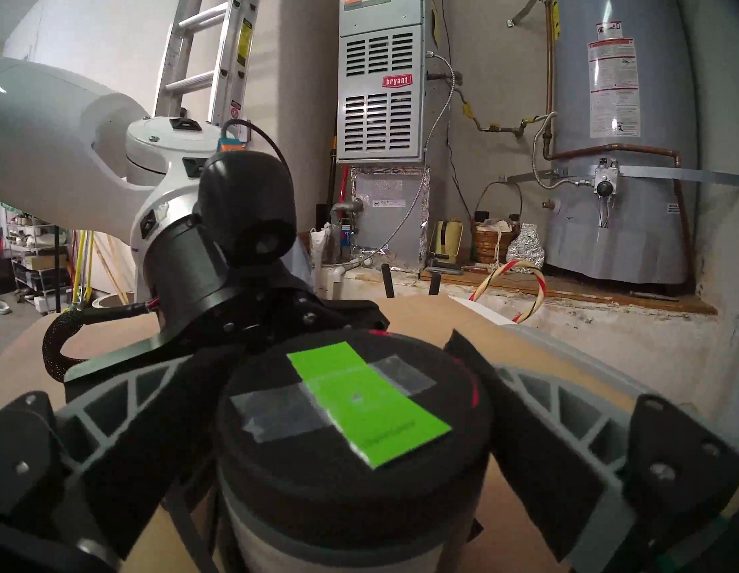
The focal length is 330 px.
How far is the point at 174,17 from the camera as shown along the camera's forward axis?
1.125 m

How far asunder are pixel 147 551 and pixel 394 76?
1.401m

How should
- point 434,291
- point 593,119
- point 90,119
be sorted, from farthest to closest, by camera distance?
1. point 593,119
2. point 434,291
3. point 90,119

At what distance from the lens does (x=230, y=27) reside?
1.030 metres

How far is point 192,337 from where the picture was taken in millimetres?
121

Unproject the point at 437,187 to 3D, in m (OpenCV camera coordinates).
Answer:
(0.326, -0.471, 1.528)

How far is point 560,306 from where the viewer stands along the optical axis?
1.111 meters

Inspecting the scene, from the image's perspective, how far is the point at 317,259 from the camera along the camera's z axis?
1.460 m

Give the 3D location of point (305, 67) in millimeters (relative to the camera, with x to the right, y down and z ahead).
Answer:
(-295, -1050, 1421)

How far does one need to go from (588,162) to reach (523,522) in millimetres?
1396

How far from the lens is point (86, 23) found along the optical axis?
164.2 centimetres

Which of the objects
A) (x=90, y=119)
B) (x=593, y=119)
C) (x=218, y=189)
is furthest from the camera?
(x=593, y=119)

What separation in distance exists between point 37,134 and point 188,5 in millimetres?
1668

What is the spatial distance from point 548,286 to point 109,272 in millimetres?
2377

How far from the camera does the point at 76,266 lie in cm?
186.3

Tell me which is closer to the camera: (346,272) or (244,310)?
(244,310)

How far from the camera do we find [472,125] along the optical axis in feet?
5.555

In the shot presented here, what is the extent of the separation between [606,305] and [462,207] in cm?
90.3

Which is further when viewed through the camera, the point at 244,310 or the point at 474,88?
the point at 474,88

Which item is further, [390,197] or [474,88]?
[474,88]

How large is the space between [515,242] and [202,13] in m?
1.666

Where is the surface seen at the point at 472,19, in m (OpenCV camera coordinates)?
(0.601, -1.493, 1.605)

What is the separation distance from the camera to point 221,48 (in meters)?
1.022
